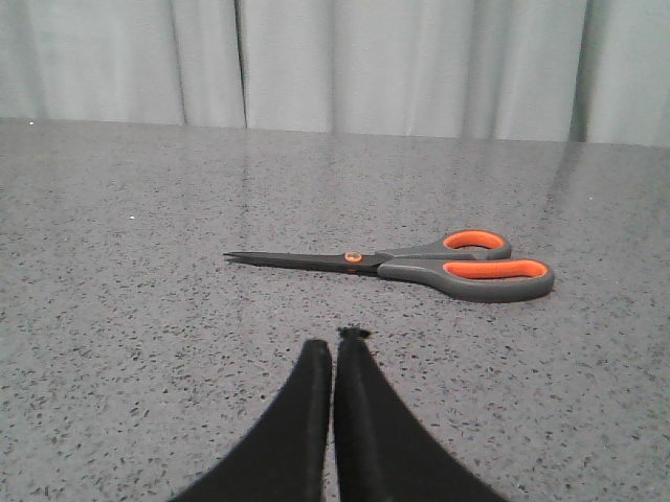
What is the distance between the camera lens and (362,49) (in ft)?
1.953

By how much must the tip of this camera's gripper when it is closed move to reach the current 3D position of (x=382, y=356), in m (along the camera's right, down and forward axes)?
(0.023, 0.028, 0.133)

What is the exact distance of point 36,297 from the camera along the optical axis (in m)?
0.282

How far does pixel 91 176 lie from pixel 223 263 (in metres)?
0.206

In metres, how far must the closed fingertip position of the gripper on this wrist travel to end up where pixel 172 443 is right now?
0.113

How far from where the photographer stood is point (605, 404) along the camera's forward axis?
227 mm

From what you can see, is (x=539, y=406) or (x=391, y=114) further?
(x=391, y=114)

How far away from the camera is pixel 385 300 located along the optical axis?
0.296m

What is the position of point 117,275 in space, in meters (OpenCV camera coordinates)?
(-0.128, 0.027, 0.306)

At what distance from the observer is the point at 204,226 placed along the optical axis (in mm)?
375

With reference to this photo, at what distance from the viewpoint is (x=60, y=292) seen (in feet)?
0.945

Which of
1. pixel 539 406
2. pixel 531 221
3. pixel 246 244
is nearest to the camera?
pixel 539 406

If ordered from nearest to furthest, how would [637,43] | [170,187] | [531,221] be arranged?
[531,221], [170,187], [637,43]

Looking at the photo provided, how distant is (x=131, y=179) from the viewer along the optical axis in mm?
454

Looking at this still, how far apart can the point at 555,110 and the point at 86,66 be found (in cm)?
54.6

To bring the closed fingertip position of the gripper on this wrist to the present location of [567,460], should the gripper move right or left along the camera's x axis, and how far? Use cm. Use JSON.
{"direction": "right", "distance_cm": 8.9}

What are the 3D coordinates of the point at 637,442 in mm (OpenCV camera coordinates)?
(120, 85, 208)

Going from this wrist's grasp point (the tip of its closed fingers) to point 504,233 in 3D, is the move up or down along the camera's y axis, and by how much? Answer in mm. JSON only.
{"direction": "up", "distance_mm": 30}

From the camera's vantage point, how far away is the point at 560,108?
62.5 centimetres

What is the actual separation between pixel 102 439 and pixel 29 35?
530mm

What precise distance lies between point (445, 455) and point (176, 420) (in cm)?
16.3

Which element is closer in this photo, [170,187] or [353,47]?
[170,187]

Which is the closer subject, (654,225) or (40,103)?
(654,225)

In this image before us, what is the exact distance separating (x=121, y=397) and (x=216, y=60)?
1.487 feet

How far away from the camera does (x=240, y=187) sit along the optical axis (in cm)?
44.8

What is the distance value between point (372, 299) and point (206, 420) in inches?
4.73

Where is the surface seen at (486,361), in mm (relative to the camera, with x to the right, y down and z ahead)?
(72, 63, 250)
